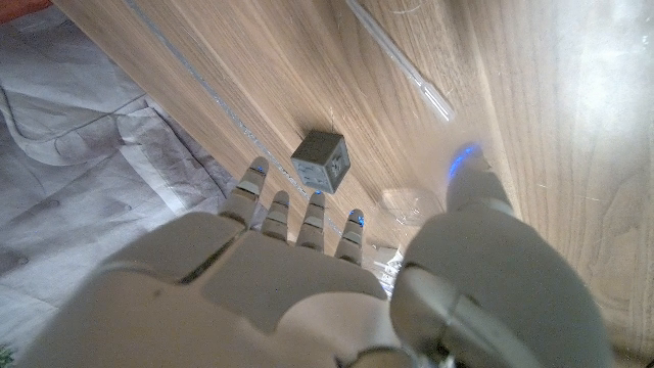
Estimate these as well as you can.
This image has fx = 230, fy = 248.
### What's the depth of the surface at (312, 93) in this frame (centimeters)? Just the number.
27.4

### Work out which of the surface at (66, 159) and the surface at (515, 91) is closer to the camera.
surface at (515, 91)

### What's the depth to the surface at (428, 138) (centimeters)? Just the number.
23.8

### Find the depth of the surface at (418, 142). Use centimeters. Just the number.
24.9

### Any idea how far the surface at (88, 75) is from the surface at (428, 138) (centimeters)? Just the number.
67.2

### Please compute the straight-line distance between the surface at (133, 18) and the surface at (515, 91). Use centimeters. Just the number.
50.4

